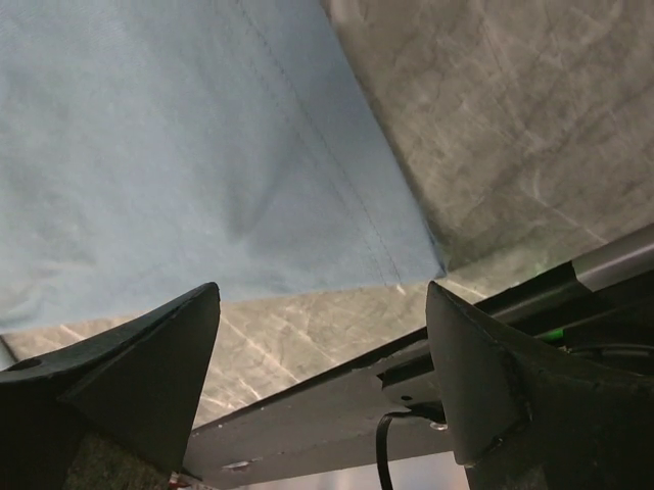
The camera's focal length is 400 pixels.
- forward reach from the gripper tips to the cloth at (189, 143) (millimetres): 26
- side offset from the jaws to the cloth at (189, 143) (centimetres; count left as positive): +4.2
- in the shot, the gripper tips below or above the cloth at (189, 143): below
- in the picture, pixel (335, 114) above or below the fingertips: above
